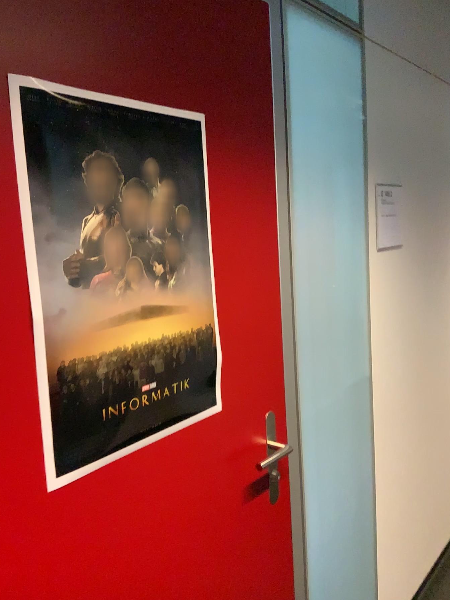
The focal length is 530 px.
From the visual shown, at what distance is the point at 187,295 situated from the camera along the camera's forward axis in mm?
1052

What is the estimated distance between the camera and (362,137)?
1699 mm

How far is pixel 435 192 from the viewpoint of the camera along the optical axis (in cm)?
217

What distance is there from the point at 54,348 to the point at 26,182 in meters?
0.25

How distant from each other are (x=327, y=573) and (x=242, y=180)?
1.20 meters

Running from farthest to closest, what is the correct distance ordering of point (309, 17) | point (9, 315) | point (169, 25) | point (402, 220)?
1. point (402, 220)
2. point (309, 17)
3. point (169, 25)
4. point (9, 315)

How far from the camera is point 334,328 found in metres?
1.61

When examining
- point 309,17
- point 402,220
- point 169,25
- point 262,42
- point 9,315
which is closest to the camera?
point 9,315

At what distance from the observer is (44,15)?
2.60 ft

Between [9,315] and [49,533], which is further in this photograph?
[49,533]

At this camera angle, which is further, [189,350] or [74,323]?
[189,350]

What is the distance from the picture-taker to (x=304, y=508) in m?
1.47

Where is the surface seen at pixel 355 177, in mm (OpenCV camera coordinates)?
(407, -383, 1678)

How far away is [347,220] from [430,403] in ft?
3.32

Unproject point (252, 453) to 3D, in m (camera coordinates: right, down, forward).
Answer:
(0.07, 0.37, 1.28)

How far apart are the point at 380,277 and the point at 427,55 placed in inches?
38.9

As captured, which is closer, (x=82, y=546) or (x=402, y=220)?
(x=82, y=546)

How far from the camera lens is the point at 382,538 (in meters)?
1.93

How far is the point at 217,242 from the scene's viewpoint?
1136 mm

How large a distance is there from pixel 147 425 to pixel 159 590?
34 cm

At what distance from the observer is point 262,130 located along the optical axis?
126 cm

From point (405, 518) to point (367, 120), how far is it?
5.01 ft

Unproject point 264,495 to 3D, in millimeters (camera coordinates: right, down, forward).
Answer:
(98, 481, 1318)
